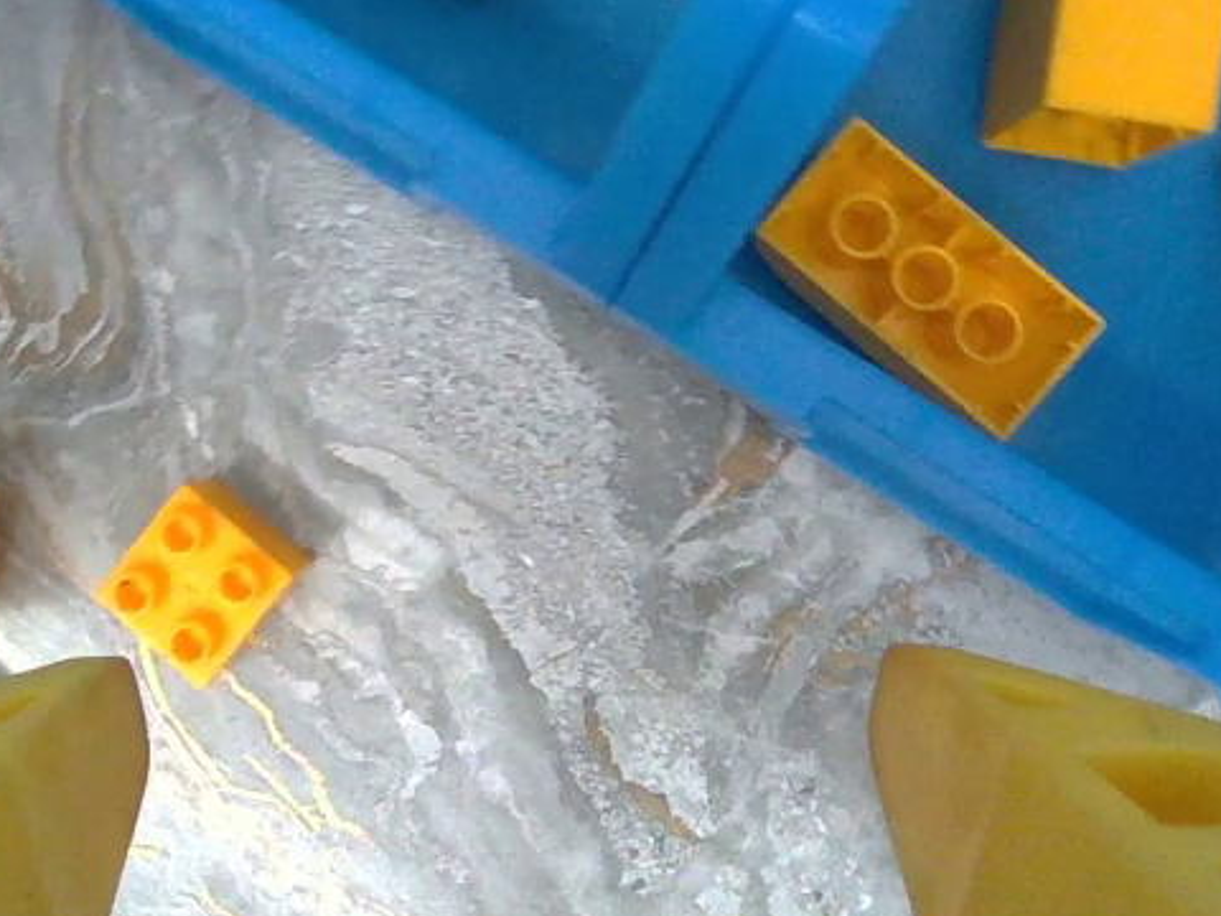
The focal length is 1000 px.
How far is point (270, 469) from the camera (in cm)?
23.1
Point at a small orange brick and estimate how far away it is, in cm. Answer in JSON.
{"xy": [202, 578], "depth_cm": 21.1}
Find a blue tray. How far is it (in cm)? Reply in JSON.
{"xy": [777, 31], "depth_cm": 11.9}
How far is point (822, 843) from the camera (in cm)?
21.6
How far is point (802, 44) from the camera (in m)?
0.119
